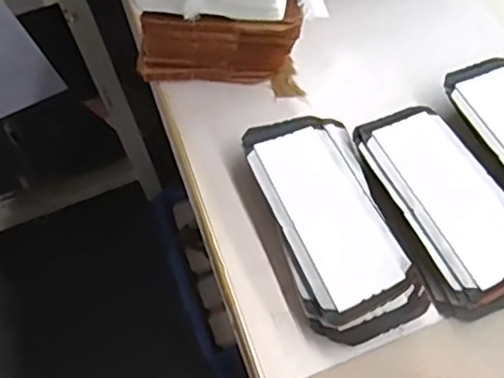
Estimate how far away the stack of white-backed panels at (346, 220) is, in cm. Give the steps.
Edges: (277, 123), (382, 335)
Actual size ≈ 18.0 cm
Apparent size = √((382 − 277)² + (335 − 123)²) = 237 px
Focal length ≈ 610 px
Depth = focal length × actual size / apparent size = 610 × 18.0 / 237 = 46.3 cm
